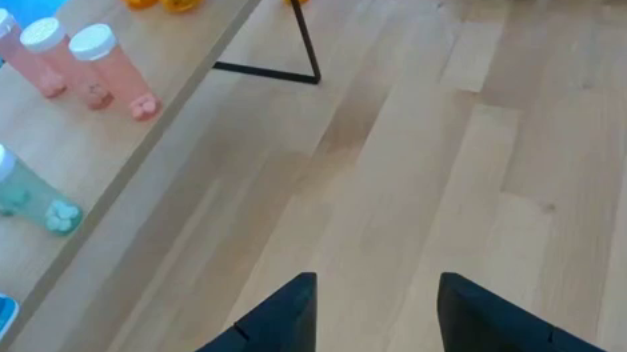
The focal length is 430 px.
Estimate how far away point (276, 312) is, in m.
0.083
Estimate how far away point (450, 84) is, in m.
0.466
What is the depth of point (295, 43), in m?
0.547
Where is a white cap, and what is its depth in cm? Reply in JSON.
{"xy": [95, 40], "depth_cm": 25.8}
